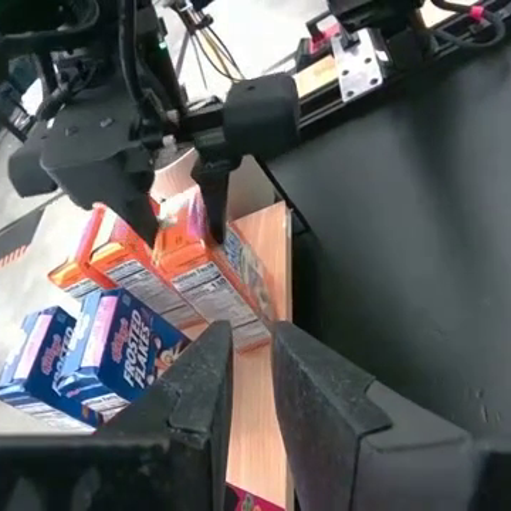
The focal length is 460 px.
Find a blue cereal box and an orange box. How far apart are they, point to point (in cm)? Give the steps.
Blue cereal box: pixel (128, 345), depth ≈ 31.4 cm
Orange box: pixel (118, 260), depth ≈ 37.6 cm
Gap across the image ≈ 6.1 cm
Depth gap = 37.6 − 31.4 = 6.2 cm
Distance = √(gap across the image² + depth gap²) = √(6.1² + 6.2²) = 8.7 cm
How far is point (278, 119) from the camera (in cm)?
24.4
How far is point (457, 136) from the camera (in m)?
0.444
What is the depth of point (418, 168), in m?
0.452
